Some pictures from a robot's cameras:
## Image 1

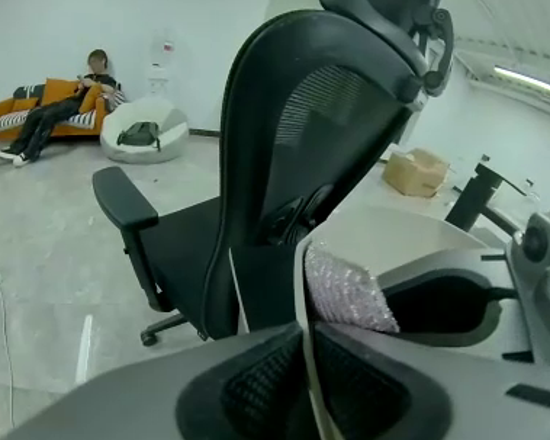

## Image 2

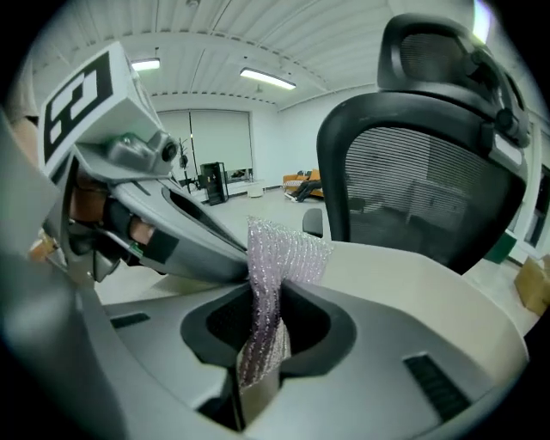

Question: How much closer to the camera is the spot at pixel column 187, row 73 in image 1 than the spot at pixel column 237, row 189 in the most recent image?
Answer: 129.8 centimetres

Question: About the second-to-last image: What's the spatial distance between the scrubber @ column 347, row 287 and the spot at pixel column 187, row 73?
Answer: 305.3 centimetres

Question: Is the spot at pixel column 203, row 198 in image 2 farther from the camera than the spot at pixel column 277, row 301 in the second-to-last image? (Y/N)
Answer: Y

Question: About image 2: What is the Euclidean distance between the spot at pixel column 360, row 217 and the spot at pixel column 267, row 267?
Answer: 17.5 centimetres

